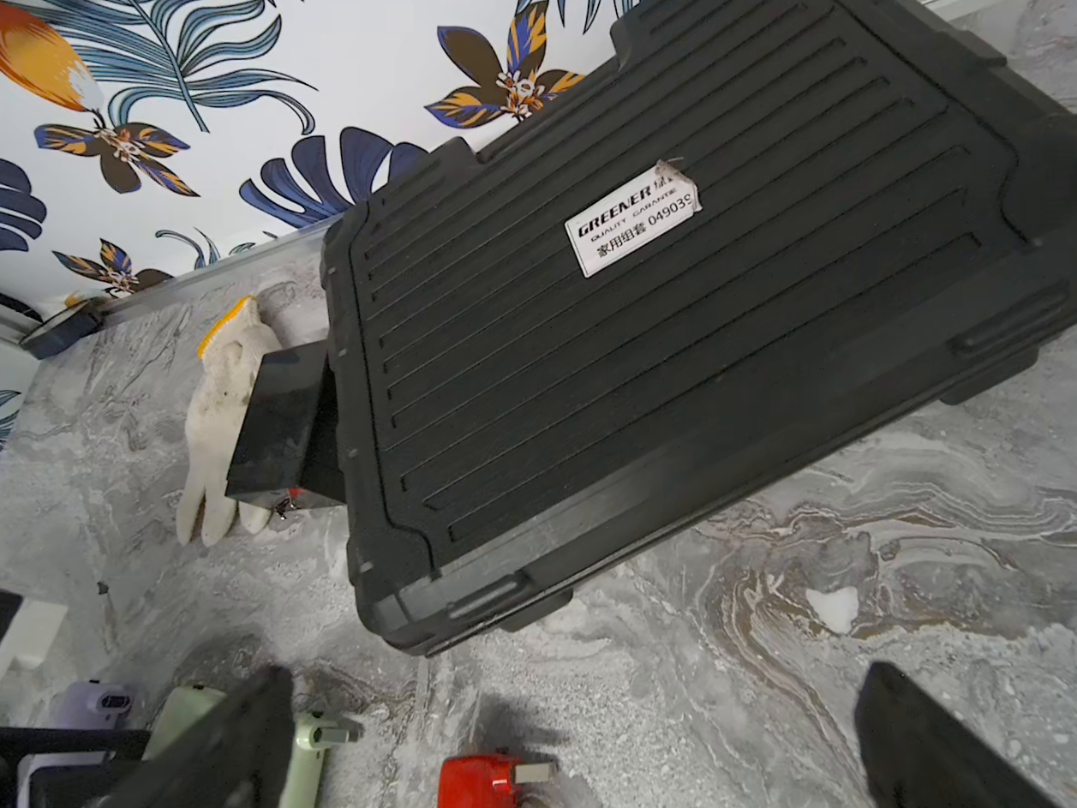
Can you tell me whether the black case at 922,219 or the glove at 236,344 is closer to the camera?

The black case

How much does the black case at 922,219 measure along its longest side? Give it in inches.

Approximately 14 in

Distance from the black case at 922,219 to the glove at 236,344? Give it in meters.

Approximately 0.50 m

